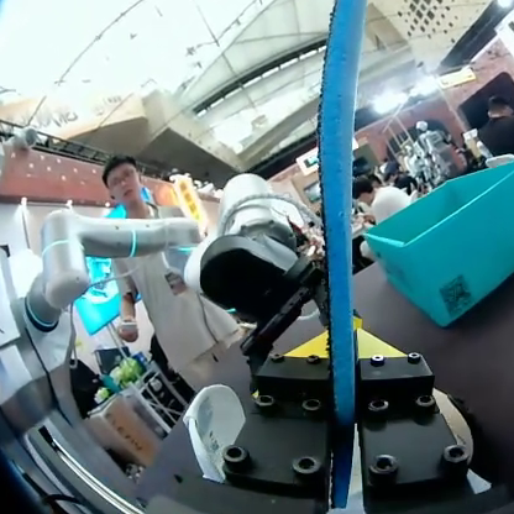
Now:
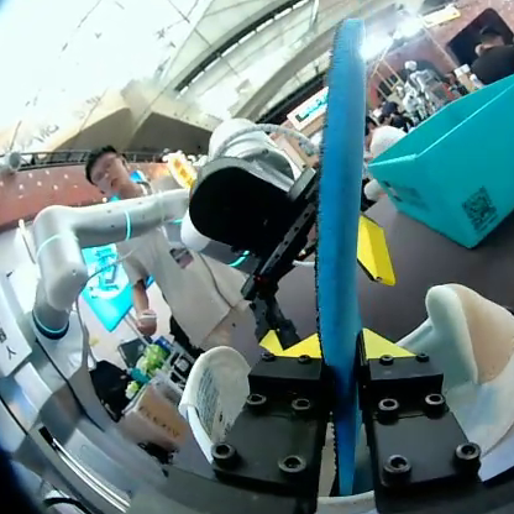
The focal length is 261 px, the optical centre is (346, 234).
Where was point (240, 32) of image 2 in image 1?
[264, 66]
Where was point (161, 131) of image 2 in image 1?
[173, 149]
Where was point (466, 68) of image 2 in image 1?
[474, 133]
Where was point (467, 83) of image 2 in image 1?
[474, 148]
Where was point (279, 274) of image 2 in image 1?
[274, 337]
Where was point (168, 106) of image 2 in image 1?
[184, 126]
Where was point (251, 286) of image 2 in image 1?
[250, 344]
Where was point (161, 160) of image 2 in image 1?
[168, 178]
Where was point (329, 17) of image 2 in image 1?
hidden
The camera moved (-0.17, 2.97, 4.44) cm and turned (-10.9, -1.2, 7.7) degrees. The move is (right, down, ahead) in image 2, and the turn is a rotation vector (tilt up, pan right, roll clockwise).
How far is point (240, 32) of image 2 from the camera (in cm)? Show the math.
In image 1: (264, 66)
Lens distortion: too large to triangulate
Estimated depth: about 403.4 cm
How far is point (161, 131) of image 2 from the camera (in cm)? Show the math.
In image 1: (173, 149)
Lens distortion: too large to triangulate
Estimated depth: about 446.8 cm
